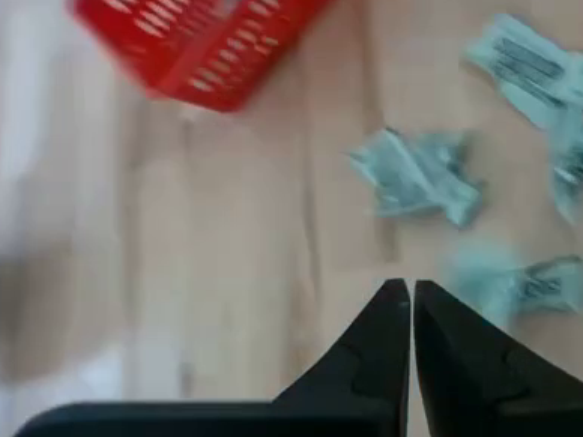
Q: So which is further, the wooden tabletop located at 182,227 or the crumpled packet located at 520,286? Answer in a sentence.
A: Between the wooden tabletop located at 182,227 and the crumpled packet located at 520,286, the greater distance from the camera belongs to the wooden tabletop.
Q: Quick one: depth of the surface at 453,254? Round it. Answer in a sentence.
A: From the lens, the surface at 453,254 is about 8 inches away.
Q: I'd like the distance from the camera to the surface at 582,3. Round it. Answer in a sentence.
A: Looking through the camera, the surface at 582,3 is about 8 inches away.
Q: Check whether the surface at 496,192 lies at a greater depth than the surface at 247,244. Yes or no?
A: no
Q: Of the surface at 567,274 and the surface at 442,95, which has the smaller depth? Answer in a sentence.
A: In the comparison between the surface at 567,274 and the surface at 442,95, the closer to the camera is the surface at 567,274.
